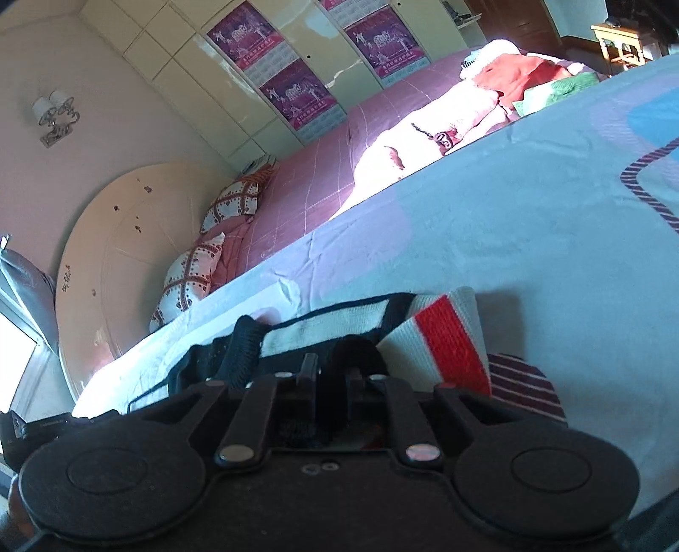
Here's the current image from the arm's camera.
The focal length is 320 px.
### Order the point at (x=278, y=59) and the spot at (x=441, y=335) by distance to the camera: which is closest?
The spot at (x=441, y=335)

### Give the depth of the point at (x=191, y=92) relative to the camera. Round it.
6 feet

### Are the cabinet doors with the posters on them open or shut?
They are shut.

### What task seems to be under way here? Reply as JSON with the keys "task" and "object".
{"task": "handling or folding a knitted item on a bed", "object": "black, white and red knitted fabric"}

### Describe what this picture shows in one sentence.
A black gripper is at a black, white and red knitted item on a pale blue sheet, with another bed, patterned pillows, a rounded headboard and cabinets with posters in the bedroom behind.

### Please tell me the depth of the round headboard at (x=127, y=237) as seen from the camera. Round it.
4 feet

